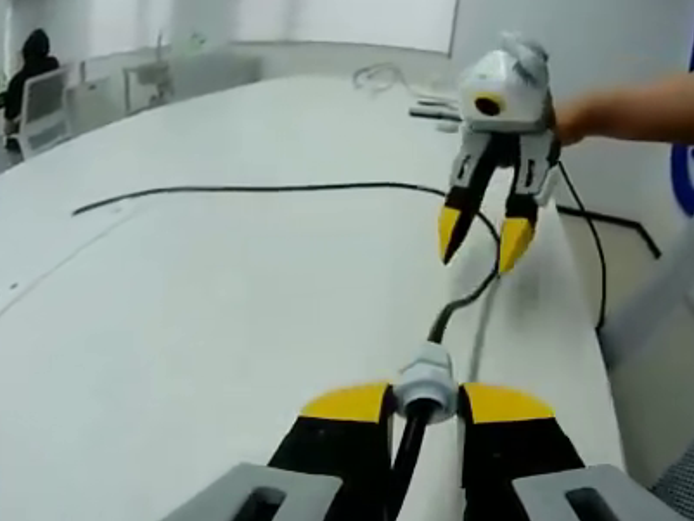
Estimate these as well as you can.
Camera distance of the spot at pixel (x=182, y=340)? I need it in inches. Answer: About 10.8 inches.
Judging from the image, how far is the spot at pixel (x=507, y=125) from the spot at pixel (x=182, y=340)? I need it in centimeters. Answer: About 32.6 centimeters.
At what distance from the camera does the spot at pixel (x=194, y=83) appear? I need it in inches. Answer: About 68.6 inches.
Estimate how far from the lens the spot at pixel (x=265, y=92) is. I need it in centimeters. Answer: About 129.8 centimeters.
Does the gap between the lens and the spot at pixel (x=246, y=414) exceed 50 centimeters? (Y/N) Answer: N.
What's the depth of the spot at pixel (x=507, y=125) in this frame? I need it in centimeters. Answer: About 27.6 centimeters.
